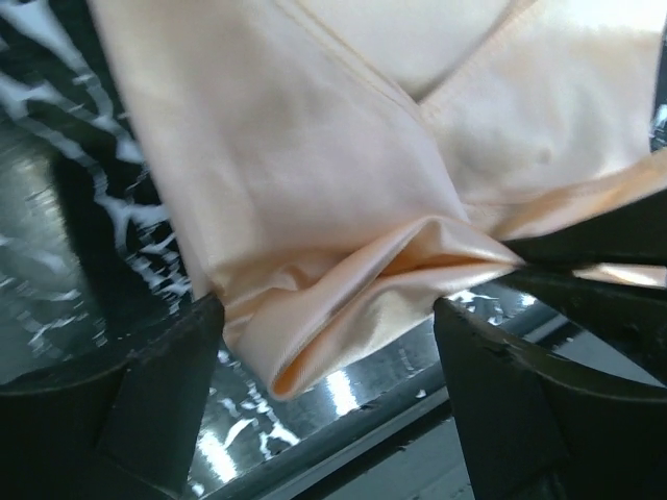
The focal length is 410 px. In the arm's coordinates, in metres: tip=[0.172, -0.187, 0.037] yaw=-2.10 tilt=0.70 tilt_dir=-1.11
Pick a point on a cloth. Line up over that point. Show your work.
Cloth: at (339, 197)
Going straight down, the gripper lands at: (329, 306)
Error right in the picture ~ 0.011 m
Error up in the picture ~ 0.037 m
Picture right, in the arm's axes = (cos(yaw), sin(yaw)) = (cos(-2.10), sin(-2.10)) = (-0.505, -0.863)
Picture up, in the arm's axes = (-sin(yaw), cos(yaw)) = (0.863, -0.505)
Move = error right * picture right + error up * picture up = 0.011 * (-0.505, -0.863) + 0.037 * (0.863, -0.505) = (0.026, -0.028) m
Goal = tip + move = (0.172, -0.187) + (0.026, -0.028) = (0.198, -0.215) m
Distance to move = sqrt(0.026**2 + (-0.028)**2) = 0.038 m
Lined up to begin with (within 0.02 m)? 0.038 >= 0.02, so no
